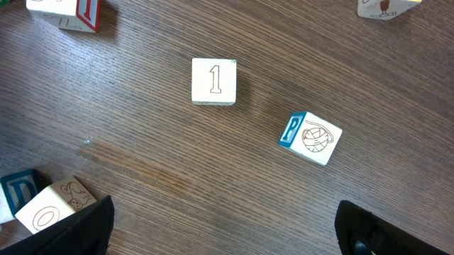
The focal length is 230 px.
Query: Based on this photo, does the end effector appear right of the small wooden cube located at (65, 197)? Answer yes or no.
Result: yes
Query: Given the location of the small wooden cube located at (65, 197), what camera-frame translation (left/right, up/down, forward/back) would bring the airplane cube located at (19, 187) to it? I need it in centimeters.
Result: right 3.6; down 0.6; back 0.6
